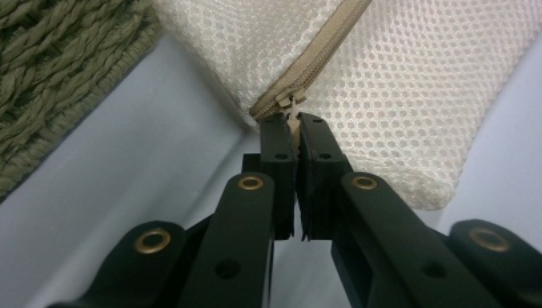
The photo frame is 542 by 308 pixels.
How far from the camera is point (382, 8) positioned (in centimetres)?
12.9

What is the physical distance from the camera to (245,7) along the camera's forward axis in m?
0.110

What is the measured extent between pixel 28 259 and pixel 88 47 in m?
0.071

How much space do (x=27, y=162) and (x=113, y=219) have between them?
0.033 meters

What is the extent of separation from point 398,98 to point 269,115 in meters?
0.054

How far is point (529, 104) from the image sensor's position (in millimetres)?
134

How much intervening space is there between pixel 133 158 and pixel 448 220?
0.388 ft

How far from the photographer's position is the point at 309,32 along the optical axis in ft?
0.331

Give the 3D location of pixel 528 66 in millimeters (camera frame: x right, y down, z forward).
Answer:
(128, -44, 142)

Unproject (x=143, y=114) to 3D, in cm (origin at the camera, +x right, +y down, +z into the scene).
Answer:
(-5.0, -1.6, 11.1)

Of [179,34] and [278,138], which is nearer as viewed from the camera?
[278,138]

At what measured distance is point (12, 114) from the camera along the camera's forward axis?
0.082 m

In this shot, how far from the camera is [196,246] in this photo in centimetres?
6.3

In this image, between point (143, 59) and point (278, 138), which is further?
point (143, 59)

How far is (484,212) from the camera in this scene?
4.51 inches

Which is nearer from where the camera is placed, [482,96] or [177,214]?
[177,214]

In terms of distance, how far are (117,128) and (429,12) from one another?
0.147 m

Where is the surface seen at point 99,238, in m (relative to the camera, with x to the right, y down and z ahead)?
(-0.058, 0.028, 0.097)

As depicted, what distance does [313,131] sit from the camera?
0.292 feet

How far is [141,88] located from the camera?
0.375 feet

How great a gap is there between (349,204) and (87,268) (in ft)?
0.284
